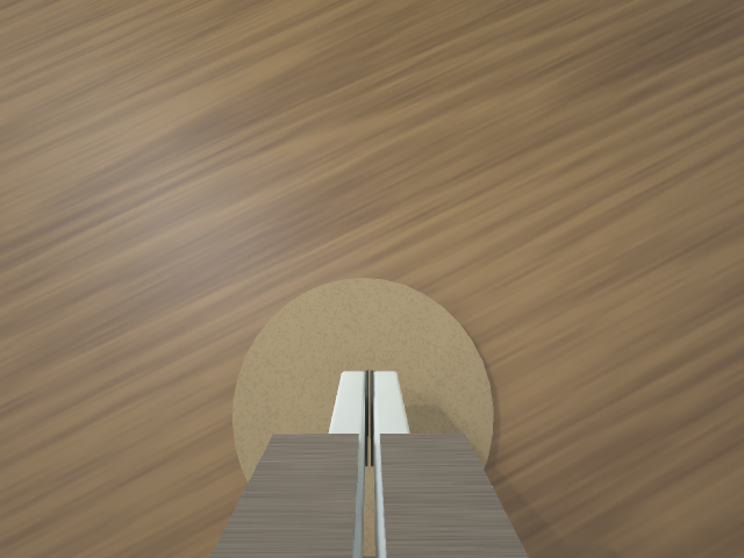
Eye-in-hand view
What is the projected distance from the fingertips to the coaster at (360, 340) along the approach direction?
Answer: ~0.022 m.
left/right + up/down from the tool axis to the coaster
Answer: Left by 0.003 m / up by 0.016 m.
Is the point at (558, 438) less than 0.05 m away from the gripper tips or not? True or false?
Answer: False.
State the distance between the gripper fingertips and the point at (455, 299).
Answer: ~0.057 m.
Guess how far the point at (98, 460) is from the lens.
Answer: ~0.142 m.
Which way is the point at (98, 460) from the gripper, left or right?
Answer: Left.
